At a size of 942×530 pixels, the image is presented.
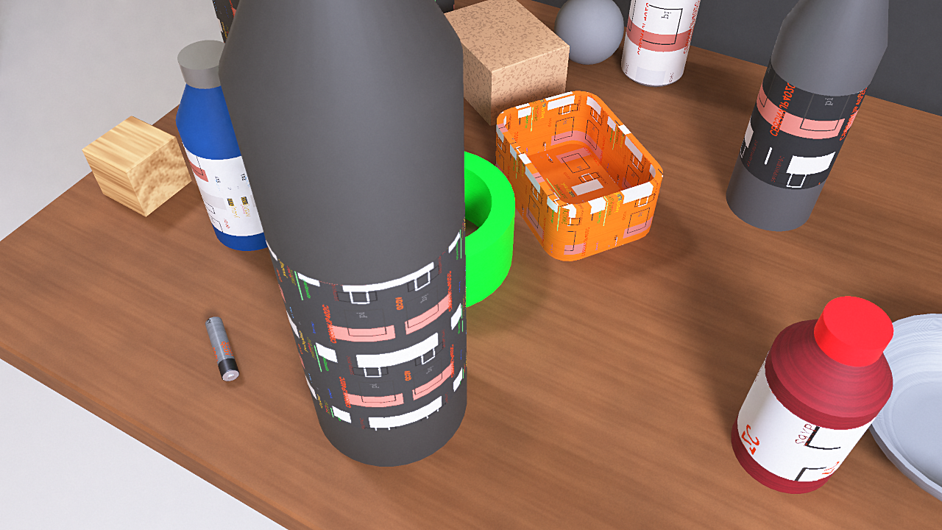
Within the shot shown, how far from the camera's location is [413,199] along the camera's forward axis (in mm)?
288

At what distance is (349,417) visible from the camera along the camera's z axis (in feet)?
1.294

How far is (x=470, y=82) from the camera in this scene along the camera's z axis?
2.049 ft

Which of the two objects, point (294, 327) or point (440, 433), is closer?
point (294, 327)

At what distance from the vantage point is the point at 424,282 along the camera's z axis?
32.5 centimetres

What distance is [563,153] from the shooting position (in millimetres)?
597

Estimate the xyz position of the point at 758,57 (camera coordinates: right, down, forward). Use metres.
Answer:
(0.307, -0.221, 0.833)

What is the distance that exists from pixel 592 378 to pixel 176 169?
12.99 inches

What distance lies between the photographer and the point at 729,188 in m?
0.560

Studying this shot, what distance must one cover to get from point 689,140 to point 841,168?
11.4 cm

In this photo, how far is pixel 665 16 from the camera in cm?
60.4

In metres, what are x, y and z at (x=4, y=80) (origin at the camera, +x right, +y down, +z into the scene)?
(-1.180, -0.467, 1.975)

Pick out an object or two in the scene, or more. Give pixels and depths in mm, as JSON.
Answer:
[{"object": "bottle", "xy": [815, 396], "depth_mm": 360}, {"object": "block", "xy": [137, 165], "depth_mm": 530}]

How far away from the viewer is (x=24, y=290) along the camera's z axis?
51.2 cm

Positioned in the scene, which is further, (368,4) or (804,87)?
(804,87)

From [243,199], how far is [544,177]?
217 mm

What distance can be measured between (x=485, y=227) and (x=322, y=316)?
6.78 inches

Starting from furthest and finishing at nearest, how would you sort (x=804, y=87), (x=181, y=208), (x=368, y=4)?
(x=181, y=208)
(x=804, y=87)
(x=368, y=4)
